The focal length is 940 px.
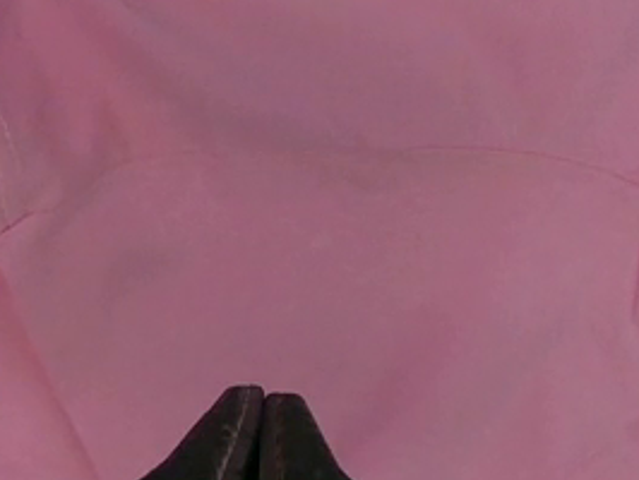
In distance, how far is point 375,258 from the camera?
28.9cm

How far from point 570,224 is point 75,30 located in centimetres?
16.1

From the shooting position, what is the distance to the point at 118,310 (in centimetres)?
27.3

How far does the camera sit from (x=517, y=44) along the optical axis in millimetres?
278

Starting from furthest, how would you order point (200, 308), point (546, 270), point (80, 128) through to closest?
point (546, 270), point (200, 308), point (80, 128)

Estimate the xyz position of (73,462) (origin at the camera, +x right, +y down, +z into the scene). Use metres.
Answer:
(-0.077, 0.070, 0.289)

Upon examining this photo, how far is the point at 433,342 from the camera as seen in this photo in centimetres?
30.4

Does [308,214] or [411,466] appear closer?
[308,214]

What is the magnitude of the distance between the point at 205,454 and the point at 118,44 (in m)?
0.166

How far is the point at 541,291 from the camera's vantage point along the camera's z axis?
1.002 ft

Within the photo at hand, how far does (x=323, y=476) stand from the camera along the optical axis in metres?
0.102

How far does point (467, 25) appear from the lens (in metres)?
0.273

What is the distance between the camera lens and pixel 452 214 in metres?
0.290

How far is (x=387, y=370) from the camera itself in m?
0.305

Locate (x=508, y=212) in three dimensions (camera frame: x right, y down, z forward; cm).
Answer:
(5.8, -0.8, 29.4)

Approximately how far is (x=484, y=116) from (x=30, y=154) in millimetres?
131

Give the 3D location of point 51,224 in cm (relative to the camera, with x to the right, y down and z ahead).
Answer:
(-7.6, -0.4, 26.4)

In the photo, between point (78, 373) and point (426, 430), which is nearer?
point (78, 373)

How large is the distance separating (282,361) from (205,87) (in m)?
0.089

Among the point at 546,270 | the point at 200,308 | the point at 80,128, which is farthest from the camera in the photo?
the point at 546,270

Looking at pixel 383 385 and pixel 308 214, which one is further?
pixel 383 385

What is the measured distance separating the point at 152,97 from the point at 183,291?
0.190ft

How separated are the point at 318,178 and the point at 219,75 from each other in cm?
4.1
